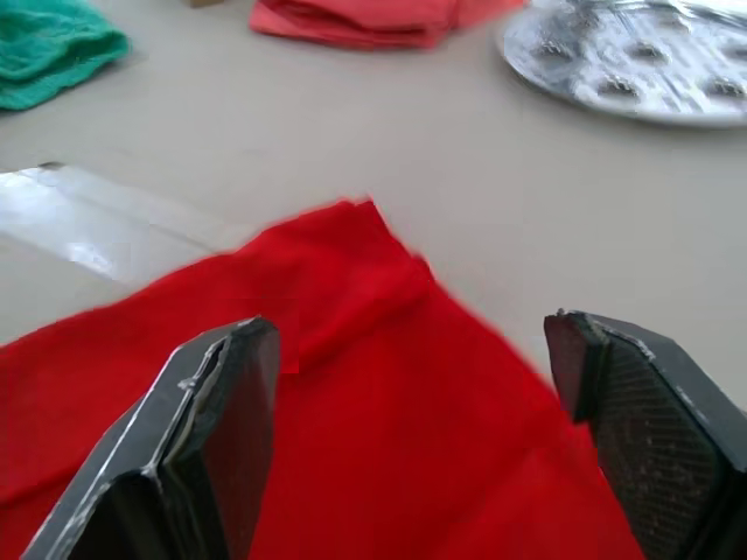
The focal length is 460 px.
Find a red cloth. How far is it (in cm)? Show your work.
Location: (358, 23)
Endpoints: (250, 24), (474, 24)
Apparent size = 474 - 250 = 224 px
Physical size: about 18.8 cm
Depth = focal length * physical size / apparent size = 460 * 18.8 / 224 = 38.6 cm
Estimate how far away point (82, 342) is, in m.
0.170
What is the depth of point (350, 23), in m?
0.363
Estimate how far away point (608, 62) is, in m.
0.305
